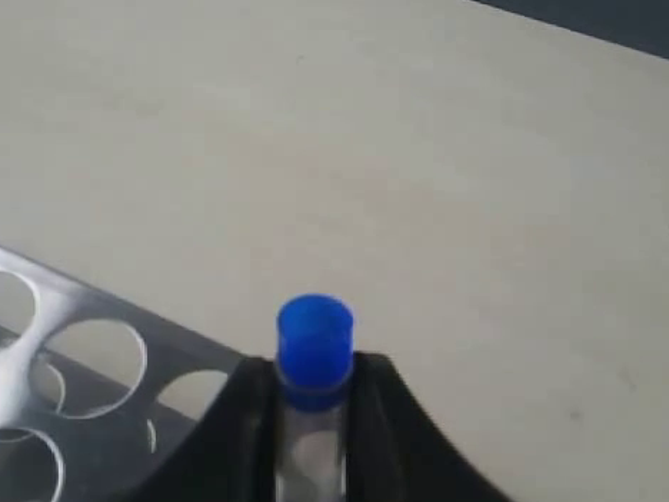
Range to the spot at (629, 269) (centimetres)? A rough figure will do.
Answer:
That's 28 cm.
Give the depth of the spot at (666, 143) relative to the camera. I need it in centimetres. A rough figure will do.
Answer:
Maybe 33 cm.
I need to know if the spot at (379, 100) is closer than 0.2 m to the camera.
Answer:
no
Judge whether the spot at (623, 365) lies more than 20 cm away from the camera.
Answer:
yes
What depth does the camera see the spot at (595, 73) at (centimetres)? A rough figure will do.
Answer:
About 35 cm.
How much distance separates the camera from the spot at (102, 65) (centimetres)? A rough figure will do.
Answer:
Estimated at 33 cm.
